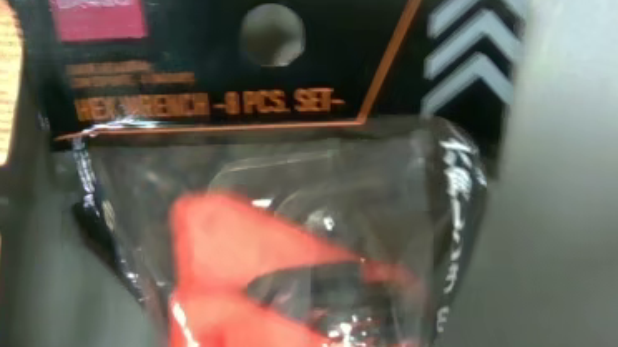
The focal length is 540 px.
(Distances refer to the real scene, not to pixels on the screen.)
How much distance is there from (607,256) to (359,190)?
0.050m

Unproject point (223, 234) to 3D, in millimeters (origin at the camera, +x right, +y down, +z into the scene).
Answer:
(-13, 9, 80)

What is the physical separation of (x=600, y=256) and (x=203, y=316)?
0.073 metres

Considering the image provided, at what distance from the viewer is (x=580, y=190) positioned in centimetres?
10.0

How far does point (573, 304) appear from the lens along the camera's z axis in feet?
0.323

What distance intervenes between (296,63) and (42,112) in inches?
1.73

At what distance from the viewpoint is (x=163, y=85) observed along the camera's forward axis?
0.092 meters

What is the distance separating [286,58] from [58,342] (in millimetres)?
66

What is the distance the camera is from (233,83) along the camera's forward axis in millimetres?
93

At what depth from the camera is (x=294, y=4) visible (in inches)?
3.57

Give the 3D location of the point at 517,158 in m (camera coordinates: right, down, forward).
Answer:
(0.039, -0.003, 0.101)

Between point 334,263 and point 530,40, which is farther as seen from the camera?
point 530,40

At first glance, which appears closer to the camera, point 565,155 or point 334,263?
point 334,263

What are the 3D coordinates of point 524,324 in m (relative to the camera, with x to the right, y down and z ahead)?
(0.040, 0.028, 0.099)

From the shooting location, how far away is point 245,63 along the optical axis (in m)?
0.092

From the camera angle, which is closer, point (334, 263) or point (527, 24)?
point (334, 263)

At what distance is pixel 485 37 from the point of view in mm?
95

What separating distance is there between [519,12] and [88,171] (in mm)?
81

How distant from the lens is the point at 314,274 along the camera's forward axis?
78mm

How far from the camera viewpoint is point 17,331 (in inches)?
3.58
